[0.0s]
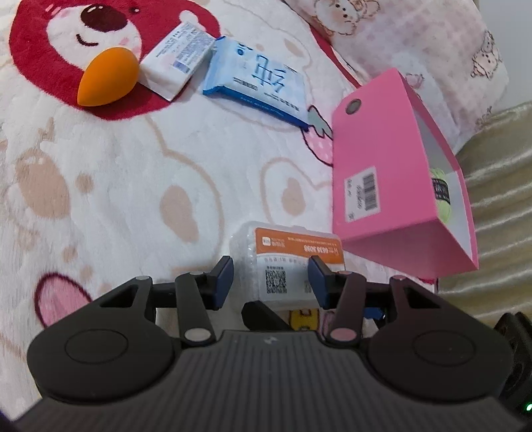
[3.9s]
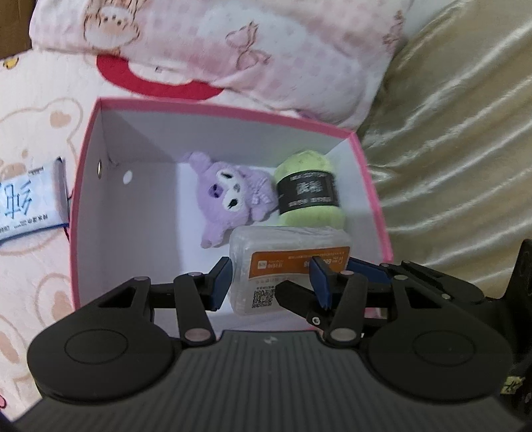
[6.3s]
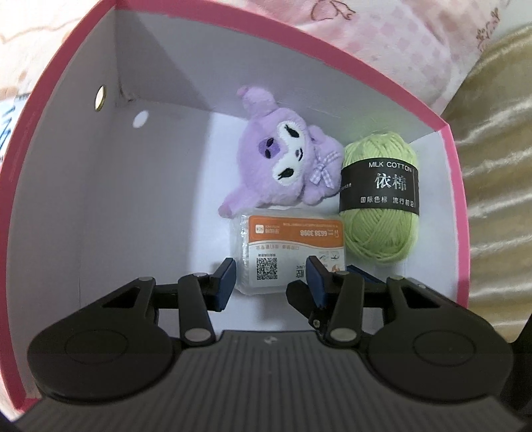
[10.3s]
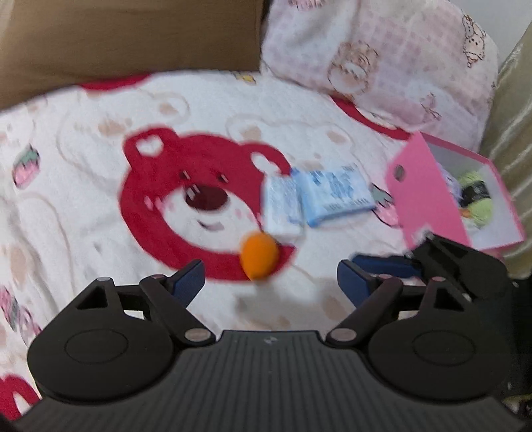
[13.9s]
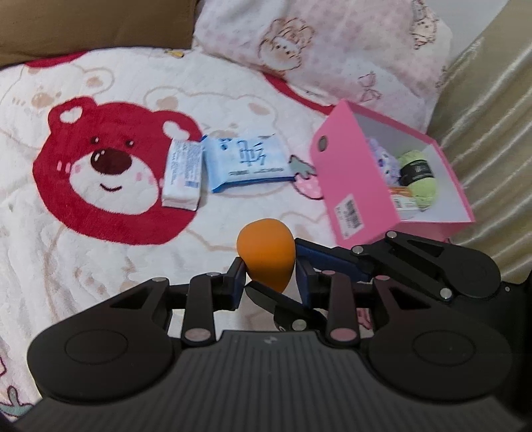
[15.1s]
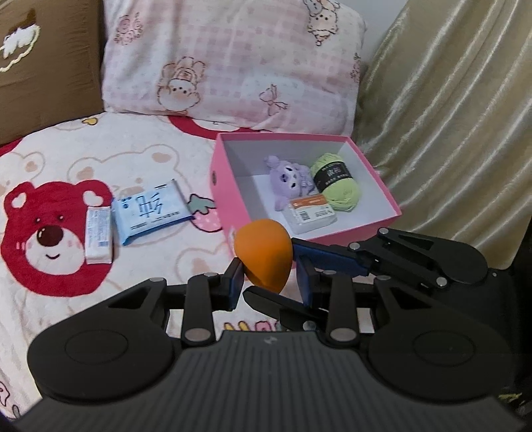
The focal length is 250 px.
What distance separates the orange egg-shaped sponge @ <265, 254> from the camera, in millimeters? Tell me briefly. The orange egg-shaped sponge @ <265, 254> sits 147 mm from the camera.
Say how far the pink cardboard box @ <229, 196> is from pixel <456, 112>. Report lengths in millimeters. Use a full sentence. The distance from the pink cardboard box @ <229, 196> to pixel <456, 112> is 679 mm.
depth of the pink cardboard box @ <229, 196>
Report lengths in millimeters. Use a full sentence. The image puts the pink cardboard box @ <229, 196> at a depth of 343 mm.
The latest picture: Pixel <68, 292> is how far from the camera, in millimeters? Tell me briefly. Along the camera's viewing axis, pixel <68, 292> is 243 mm out.
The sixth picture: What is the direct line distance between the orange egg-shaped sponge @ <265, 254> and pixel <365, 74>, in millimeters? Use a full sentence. The estimated distance from pixel <365, 74> to the orange egg-shaped sponge @ <265, 254> is 929 mm.
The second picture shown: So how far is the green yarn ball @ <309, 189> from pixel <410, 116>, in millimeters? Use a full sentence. Going straight from the green yarn ball @ <309, 189> to pixel <410, 116> covers 526 mm.
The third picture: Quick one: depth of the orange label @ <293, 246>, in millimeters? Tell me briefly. The depth of the orange label @ <293, 246> is 171 mm.
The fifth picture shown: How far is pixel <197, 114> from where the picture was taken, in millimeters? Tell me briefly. The camera depth at pixel <197, 114> is 346 mm.
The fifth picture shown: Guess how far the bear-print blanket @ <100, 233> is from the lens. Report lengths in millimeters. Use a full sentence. From where the picture was taken, the bear-print blanket @ <100, 233> is about 207 mm away.
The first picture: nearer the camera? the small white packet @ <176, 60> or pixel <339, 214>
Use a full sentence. Between the small white packet @ <176, 60> and pixel <339, 214>, the one closer to the camera is the small white packet @ <176, 60>.
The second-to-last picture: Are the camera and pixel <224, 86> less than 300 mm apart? No
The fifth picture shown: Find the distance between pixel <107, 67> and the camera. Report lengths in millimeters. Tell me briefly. The camera's distance to pixel <107, 67> comes out to 308 mm.
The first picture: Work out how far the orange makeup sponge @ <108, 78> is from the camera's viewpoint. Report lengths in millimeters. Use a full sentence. The orange makeup sponge @ <108, 78> lies at roughly 122 mm from the camera.
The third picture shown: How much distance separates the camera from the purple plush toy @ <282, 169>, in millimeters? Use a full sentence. The purple plush toy @ <282, 169> appears at a camera distance of 176 mm.
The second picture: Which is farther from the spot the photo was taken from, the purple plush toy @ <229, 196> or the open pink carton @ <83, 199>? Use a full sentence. Of the purple plush toy @ <229, 196> and the open pink carton @ <83, 199>, the one with the larger depth is the purple plush toy.
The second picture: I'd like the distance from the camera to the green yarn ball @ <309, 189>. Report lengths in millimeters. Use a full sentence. The camera is separated from the green yarn ball @ <309, 189> by 271 mm.
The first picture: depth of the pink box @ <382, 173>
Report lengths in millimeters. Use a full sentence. By my estimate, the pink box @ <382, 173> is 212 mm from the camera.
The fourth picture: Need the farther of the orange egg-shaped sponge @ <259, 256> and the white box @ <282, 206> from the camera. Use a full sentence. Of the orange egg-shaped sponge @ <259, 256> and the white box @ <282, 206>, the camera is farther from the white box.
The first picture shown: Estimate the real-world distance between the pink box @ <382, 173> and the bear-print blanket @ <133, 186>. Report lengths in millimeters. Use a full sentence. The real-world distance between the pink box @ <382, 173> and the bear-print blanket @ <133, 186> is approximately 205 mm.
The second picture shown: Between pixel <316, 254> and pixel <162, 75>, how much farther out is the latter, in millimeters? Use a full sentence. The offset in depth of pixel <162, 75> relative to pixel <316, 254> is 159 mm.
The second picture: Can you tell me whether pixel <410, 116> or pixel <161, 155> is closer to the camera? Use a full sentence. In the comparison between pixel <410, 116> and pixel <161, 155>, the closer to the camera is pixel <161, 155>.
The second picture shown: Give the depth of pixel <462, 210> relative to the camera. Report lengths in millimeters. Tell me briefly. Pixel <462, 210> appears at a camera distance of 435 mm.
